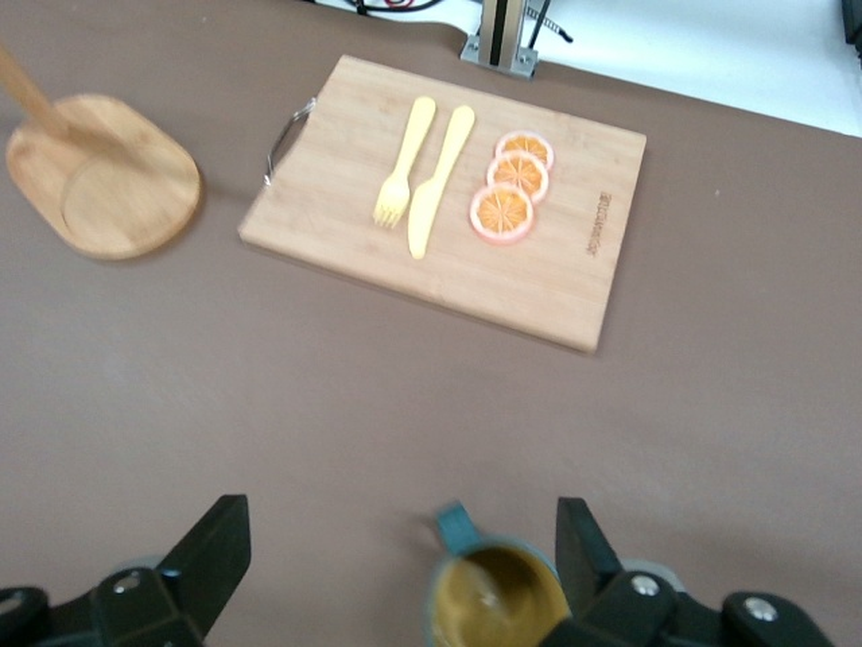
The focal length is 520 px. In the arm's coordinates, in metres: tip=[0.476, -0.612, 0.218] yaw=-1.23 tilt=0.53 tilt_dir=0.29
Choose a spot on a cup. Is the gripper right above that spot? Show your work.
Cup: at (497, 599)
Spot straight below the gripper: (415, 554)
Offset right in the image ≈ 0.053 m
Offset up in the image ≈ -0.029 m
Image right, in the arm's axes = (cos(yaw), sin(yaw)) = (cos(-1.23), sin(-1.23)) = (0.334, -0.942)
Image up, in the arm's axes = (-sin(yaw), cos(yaw)) = (0.942, 0.334)
Move = offset right * image right + offset up * image up = 0.053 * (0.334, -0.942) + (-0.029) * (0.942, 0.334) = (-0.010, -0.060) m
New position = tip + move = (0.476, -0.612) + (-0.010, -0.060) = (0.466, -0.672) m
Distance to move = sqrt((-0.010)^2 + (-0.060)^2) = 0.061 m
Lined up (within 0.02 m)? 0.061 >= 0.02, so no
